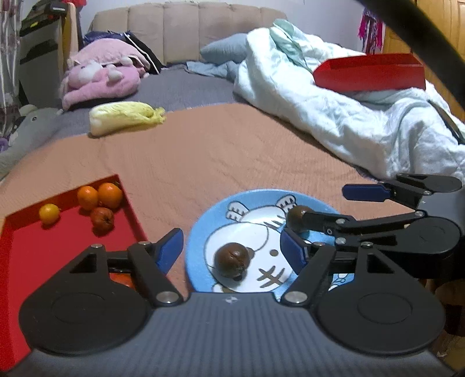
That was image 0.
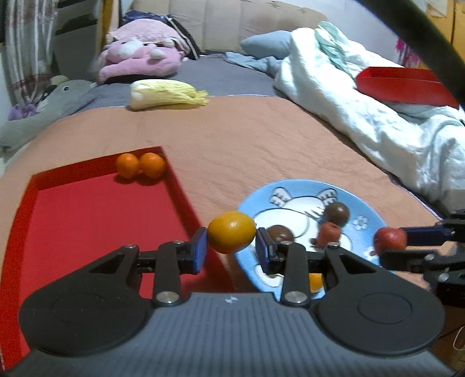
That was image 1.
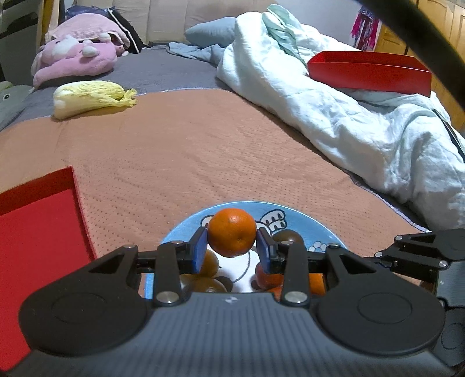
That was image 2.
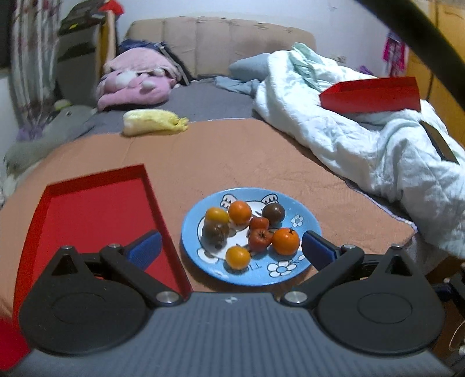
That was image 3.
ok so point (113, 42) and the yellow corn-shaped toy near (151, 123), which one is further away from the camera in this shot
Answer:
Point (113, 42), by depth.
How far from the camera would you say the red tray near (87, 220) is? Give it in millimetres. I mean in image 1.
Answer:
It's 234 mm away.
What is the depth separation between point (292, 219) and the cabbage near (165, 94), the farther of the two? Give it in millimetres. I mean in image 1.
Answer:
230 mm farther.
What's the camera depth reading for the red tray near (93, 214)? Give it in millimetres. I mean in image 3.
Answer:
It's about 333 mm away.
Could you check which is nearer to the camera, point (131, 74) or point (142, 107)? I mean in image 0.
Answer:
That's point (142, 107).
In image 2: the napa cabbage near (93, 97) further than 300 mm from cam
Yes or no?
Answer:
Yes.
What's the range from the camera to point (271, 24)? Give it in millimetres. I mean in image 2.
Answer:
Approximately 632 mm.
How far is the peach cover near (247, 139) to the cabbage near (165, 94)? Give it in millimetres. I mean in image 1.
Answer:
The distance is about 258 mm.
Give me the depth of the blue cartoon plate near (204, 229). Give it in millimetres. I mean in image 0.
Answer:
About 259 mm from the camera.
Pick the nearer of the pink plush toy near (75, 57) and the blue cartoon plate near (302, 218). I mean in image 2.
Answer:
That would be the blue cartoon plate.
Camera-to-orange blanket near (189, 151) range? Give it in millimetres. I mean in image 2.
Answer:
It's 340 mm away.
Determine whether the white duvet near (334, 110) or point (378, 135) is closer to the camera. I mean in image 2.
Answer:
Should be point (378, 135).
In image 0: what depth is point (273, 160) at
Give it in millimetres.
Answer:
421 mm, roughly.
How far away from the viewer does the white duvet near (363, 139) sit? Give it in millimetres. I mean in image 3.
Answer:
I'd say 453 mm.
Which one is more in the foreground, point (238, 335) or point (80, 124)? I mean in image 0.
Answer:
Pretty sure it's point (238, 335).
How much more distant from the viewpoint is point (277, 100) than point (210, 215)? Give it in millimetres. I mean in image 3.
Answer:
Around 345 mm deeper.
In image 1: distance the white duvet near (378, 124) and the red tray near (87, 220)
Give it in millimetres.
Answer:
581 mm or so.
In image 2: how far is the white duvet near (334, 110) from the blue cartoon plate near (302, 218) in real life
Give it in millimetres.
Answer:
Around 274 mm.
